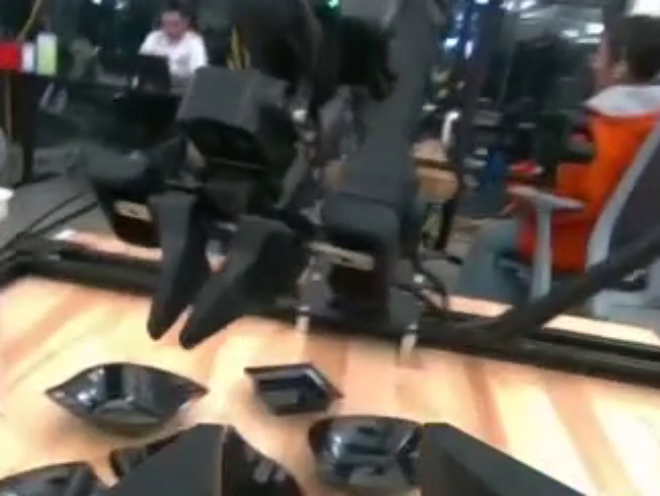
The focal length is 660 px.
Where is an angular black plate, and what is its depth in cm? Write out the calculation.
Location: (126, 397)
Edge pixels: (53, 399), (195, 399)
Size in the image = 195 − 53 = 142 px
Actual size ≈ 9.7 cm
Distance = focal length × actual size ÷ size in the image = 660 × 9.7 ÷ 142 = 45.1 cm
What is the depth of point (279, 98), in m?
0.360
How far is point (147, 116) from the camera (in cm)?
410.5
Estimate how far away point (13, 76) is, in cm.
396.1
